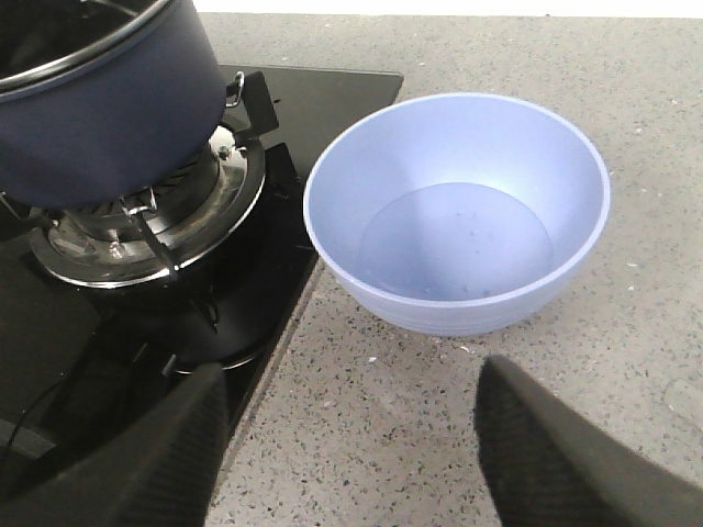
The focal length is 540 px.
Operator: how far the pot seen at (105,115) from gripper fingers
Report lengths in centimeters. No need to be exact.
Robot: 22 cm
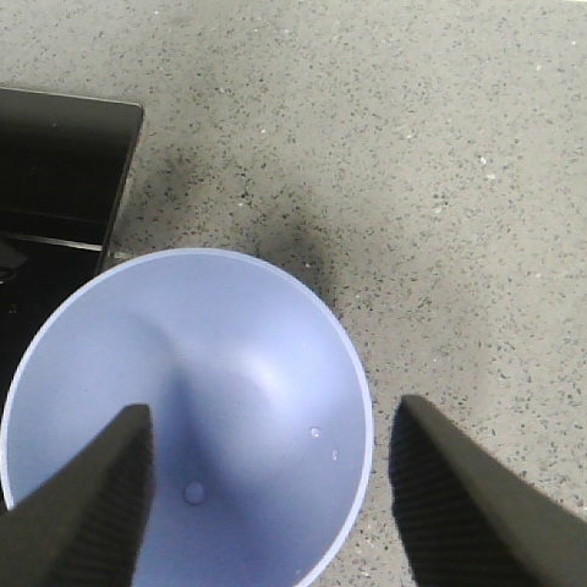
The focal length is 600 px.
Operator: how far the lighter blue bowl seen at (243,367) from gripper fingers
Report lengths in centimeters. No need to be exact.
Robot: 19 cm
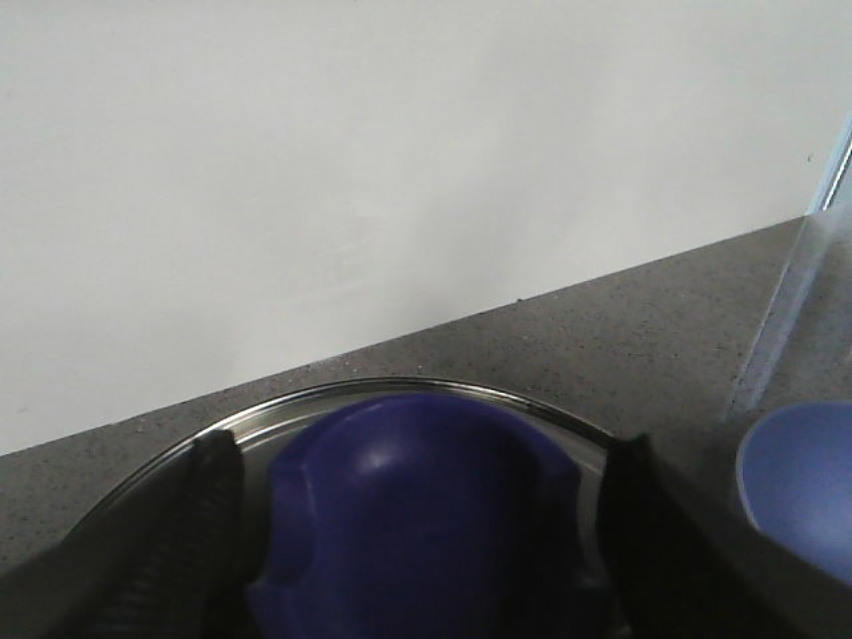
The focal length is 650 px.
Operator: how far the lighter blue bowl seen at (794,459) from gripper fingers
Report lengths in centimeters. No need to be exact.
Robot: 28 cm
